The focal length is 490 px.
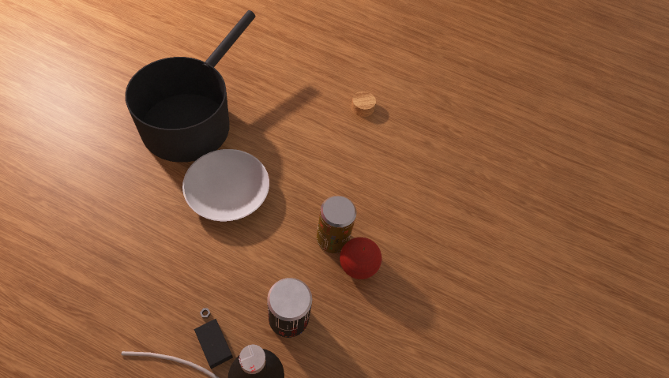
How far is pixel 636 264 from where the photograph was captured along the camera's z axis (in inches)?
40.34

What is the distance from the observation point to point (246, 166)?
104.2 centimetres

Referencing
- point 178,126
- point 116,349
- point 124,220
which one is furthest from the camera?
point 178,126

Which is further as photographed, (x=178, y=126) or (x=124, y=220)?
(x=178, y=126)

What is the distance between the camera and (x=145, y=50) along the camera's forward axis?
1.209 meters

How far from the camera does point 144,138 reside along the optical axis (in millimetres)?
1012

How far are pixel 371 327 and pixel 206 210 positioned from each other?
0.397 m

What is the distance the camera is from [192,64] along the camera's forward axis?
1.066 meters

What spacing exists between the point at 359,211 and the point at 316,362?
0.319 metres

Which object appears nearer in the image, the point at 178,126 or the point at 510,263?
the point at 510,263

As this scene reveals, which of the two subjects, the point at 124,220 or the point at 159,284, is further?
the point at 124,220

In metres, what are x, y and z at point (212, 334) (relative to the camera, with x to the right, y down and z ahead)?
(-0.211, 0.252, 0.848)

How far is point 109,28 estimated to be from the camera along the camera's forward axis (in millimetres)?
1236

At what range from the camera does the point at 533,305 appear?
37.60 inches

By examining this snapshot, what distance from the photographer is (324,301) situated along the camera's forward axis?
3.019 feet

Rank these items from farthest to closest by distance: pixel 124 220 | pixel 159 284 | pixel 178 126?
pixel 178 126, pixel 124 220, pixel 159 284

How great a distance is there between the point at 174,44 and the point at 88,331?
718 millimetres

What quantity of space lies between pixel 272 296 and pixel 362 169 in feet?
1.289

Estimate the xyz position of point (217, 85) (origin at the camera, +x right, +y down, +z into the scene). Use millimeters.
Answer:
(-258, -228, 1079)

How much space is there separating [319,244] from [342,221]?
11.4 centimetres

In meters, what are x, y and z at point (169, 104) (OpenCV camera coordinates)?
(-0.379, -0.194, 1.123)

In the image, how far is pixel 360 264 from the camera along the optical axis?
0.894 metres

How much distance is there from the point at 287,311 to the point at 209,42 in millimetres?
768
